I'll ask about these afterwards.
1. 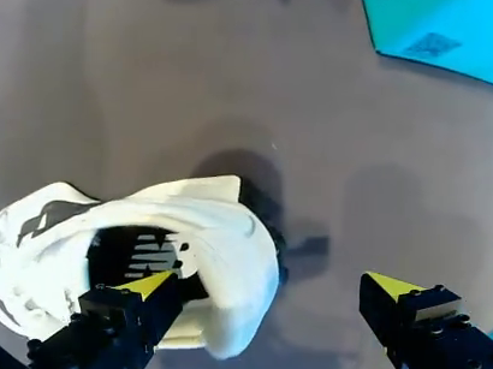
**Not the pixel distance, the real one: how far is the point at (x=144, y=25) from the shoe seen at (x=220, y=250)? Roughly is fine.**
about 0.20 metres

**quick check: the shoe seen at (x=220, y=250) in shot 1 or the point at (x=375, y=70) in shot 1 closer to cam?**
the shoe seen at (x=220, y=250) in shot 1

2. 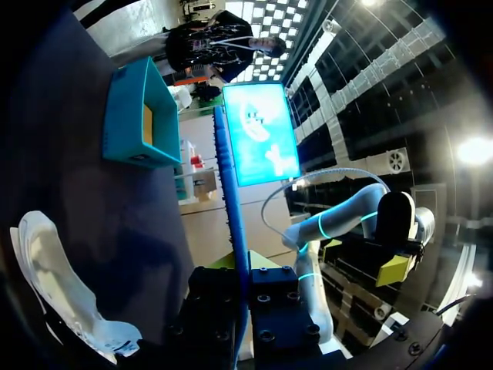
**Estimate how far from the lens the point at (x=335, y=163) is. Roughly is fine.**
about 4.76 metres

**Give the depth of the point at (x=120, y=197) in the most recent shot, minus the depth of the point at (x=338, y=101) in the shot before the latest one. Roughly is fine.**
0.19 metres

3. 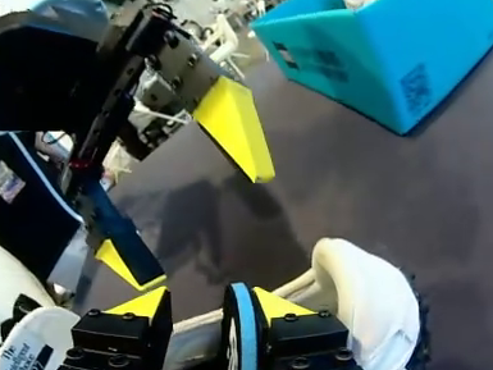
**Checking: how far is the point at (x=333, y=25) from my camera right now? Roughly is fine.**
about 0.23 metres

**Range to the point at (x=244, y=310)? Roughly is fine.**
about 0.09 metres

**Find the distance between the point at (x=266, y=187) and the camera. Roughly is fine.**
about 0.35 metres

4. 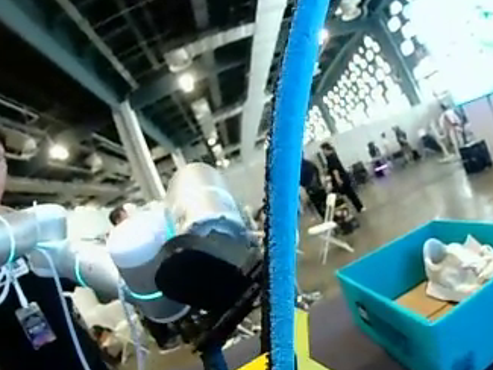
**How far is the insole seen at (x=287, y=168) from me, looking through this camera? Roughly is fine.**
about 0.07 metres

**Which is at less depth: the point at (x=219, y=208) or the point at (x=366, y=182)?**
the point at (x=219, y=208)

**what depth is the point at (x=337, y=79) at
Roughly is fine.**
about 7.69 metres

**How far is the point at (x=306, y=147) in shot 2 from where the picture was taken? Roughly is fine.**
about 6.07 metres

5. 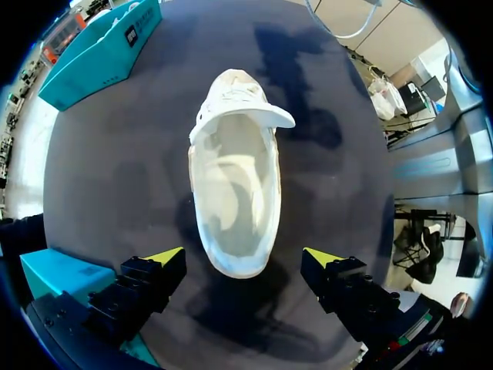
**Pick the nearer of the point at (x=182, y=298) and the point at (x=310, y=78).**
the point at (x=182, y=298)

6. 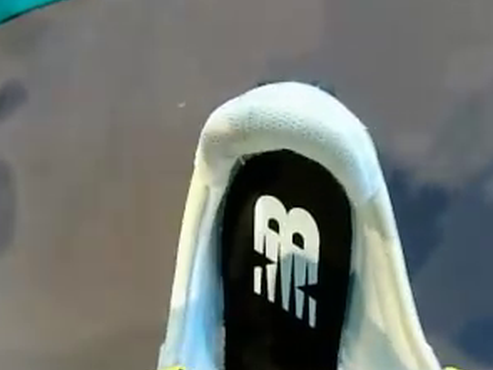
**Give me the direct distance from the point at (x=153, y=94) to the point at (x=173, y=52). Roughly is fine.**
about 0.03 metres

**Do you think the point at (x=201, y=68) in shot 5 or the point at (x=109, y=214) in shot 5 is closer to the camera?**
the point at (x=109, y=214) in shot 5

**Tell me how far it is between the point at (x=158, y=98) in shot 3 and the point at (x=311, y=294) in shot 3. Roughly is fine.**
about 2.66 metres

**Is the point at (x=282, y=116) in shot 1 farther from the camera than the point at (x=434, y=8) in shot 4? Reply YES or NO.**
NO

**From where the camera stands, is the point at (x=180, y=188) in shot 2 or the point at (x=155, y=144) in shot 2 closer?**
the point at (x=155, y=144) in shot 2

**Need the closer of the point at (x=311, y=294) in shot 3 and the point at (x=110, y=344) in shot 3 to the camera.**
the point at (x=110, y=344) in shot 3

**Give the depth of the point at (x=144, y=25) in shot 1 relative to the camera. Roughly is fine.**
about 0.18 metres

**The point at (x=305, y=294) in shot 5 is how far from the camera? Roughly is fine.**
about 0.24 metres

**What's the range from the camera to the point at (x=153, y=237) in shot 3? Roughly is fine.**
about 0.44 metres

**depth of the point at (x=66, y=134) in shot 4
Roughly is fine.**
about 6.24 metres

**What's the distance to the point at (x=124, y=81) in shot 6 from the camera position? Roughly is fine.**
about 0.21 metres

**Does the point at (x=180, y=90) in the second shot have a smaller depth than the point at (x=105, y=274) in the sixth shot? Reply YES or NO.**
NO

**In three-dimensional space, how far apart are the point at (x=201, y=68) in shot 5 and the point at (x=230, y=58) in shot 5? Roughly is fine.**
about 0.07 metres

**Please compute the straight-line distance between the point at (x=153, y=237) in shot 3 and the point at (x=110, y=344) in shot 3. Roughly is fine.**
about 0.40 metres

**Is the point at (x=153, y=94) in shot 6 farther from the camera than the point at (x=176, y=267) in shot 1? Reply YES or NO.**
YES

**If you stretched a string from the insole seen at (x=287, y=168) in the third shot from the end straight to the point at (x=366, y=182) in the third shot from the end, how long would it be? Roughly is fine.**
about 7.22 metres

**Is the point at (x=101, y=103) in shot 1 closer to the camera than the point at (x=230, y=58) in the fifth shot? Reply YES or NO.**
YES

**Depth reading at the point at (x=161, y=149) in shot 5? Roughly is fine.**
about 0.24 metres

